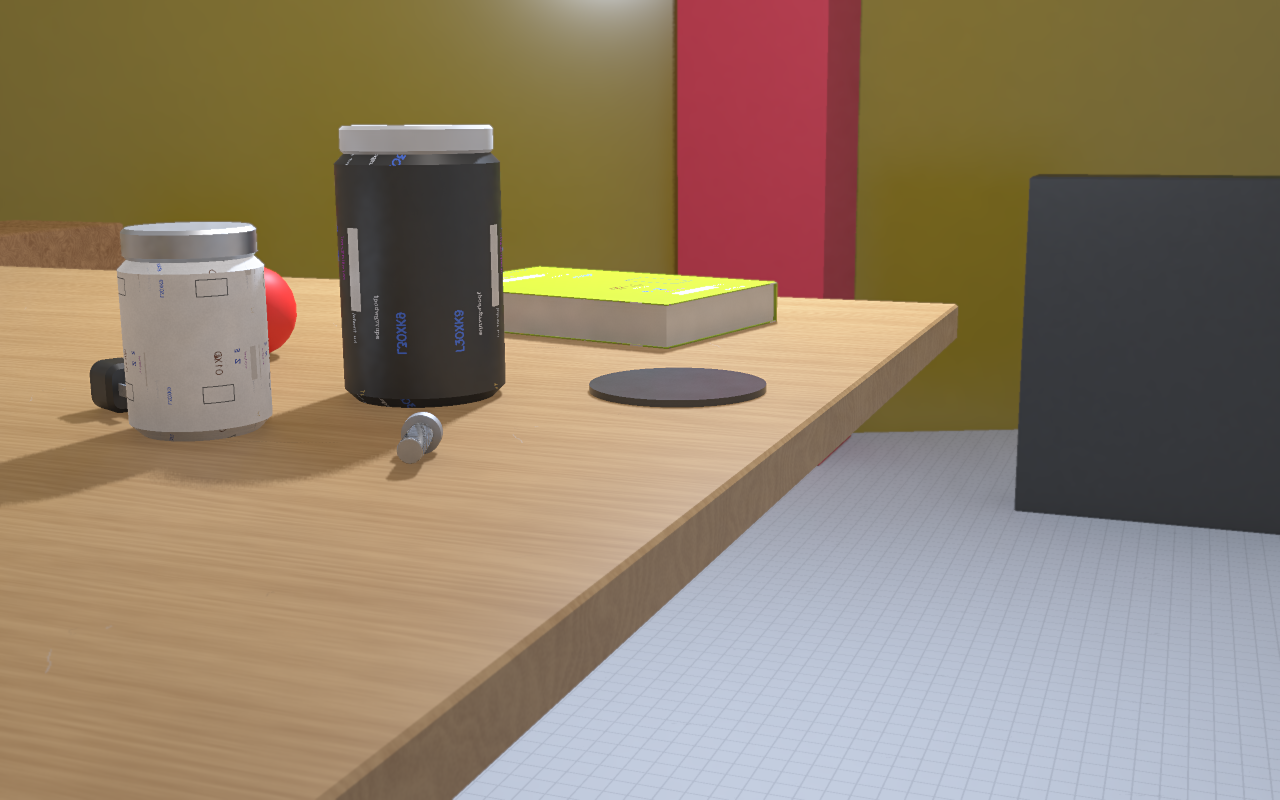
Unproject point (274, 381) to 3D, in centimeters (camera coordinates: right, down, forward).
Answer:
(-21.7, -1.1, 83.4)

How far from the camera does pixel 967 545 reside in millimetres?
2741

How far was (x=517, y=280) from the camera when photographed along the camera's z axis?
1.08 metres

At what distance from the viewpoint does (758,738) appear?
1.89 m

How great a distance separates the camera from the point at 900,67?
3.55 meters

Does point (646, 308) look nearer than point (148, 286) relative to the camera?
No

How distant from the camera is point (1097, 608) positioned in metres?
2.38

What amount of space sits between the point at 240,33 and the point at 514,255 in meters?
0.86

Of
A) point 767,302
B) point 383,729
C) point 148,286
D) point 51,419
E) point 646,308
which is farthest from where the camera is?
point 767,302

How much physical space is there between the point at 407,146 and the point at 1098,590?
2036 mm

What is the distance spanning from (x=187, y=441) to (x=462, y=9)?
295.6 cm

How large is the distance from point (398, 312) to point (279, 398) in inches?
3.84

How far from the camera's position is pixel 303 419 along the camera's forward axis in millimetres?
727

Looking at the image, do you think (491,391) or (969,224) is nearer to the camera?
(491,391)

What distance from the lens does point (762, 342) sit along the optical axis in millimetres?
967

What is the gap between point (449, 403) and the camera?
2.481 ft

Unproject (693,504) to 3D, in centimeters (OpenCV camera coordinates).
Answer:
(2.1, 4.2, 56.1)
